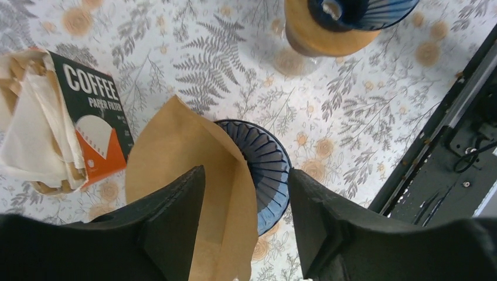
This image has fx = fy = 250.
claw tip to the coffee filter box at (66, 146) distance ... 0.202 meters.
